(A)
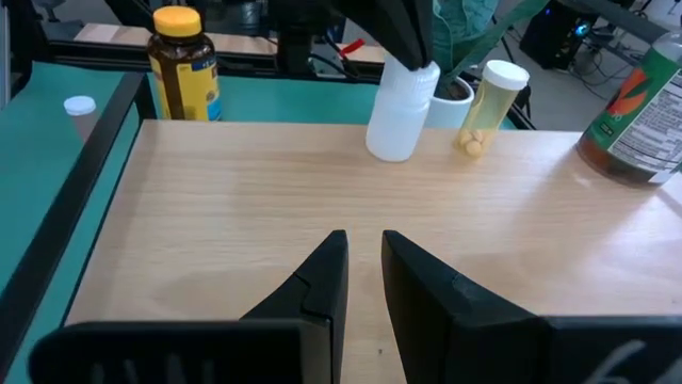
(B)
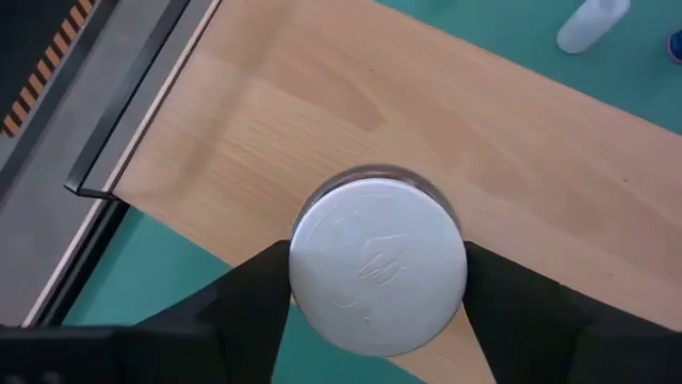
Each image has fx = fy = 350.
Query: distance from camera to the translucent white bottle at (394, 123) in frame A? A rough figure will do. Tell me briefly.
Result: The translucent white bottle at (394, 123) in frame A sits about 21 cm away.
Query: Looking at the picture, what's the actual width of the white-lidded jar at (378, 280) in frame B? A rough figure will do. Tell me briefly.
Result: Something like 5 cm.
